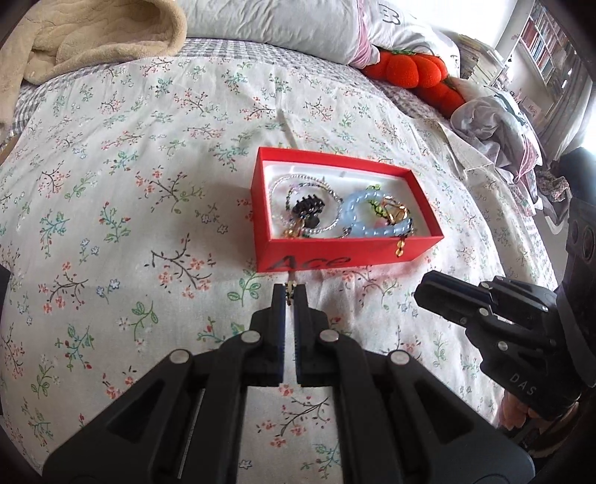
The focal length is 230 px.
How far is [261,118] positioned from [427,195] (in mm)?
292

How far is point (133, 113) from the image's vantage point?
10.32 inches

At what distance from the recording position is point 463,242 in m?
0.289

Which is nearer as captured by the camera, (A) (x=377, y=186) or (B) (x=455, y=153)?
(A) (x=377, y=186)

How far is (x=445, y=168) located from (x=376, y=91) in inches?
10.10

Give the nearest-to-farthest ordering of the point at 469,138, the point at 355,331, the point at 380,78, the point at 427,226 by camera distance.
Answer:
1. the point at 355,331
2. the point at 427,226
3. the point at 469,138
4. the point at 380,78

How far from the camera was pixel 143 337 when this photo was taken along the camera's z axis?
132 millimetres

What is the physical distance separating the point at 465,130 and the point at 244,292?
2.640ft

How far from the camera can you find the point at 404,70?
1.805 feet

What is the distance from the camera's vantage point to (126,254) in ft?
0.504

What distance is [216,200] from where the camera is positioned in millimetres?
208

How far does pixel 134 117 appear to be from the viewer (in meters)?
0.255

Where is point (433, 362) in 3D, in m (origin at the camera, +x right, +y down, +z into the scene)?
(0.147, 0.130, 0.172)

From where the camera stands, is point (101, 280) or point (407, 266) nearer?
point (101, 280)

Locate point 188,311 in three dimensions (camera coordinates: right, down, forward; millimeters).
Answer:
(-74, 57, 154)

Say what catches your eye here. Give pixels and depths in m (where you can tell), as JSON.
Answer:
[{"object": "clear bead bracelet", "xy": [298, 179]}, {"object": "pale blue bead bracelet", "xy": [354, 219]}, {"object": "red box", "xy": [335, 257], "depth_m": 0.181}, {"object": "tiny gold trinket", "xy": [288, 289]}, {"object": "floral bedspread", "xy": [129, 186], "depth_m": 0.188}, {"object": "gold ring", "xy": [395, 213]}]

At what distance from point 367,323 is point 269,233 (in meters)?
0.119

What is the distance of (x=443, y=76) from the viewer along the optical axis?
55.5 centimetres
